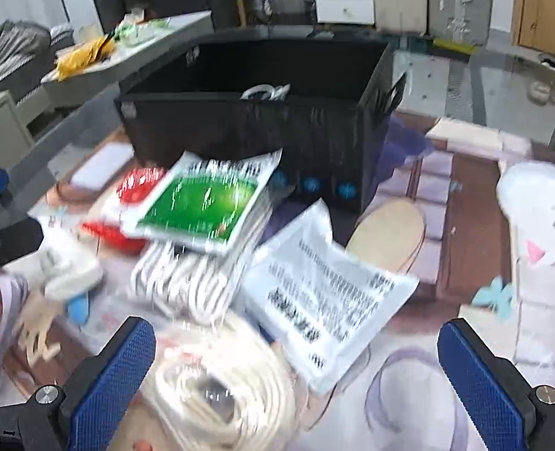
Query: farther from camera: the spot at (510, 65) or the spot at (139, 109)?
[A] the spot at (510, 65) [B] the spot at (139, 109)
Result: A
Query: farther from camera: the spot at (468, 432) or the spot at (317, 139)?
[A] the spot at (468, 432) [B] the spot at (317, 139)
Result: B
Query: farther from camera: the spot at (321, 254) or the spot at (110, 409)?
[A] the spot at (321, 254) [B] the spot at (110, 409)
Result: A
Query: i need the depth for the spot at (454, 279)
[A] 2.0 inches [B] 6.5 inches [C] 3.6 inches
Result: B
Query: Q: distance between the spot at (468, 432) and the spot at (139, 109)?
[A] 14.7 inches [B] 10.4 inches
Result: B
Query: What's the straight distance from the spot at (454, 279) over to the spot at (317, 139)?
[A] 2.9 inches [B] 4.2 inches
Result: B
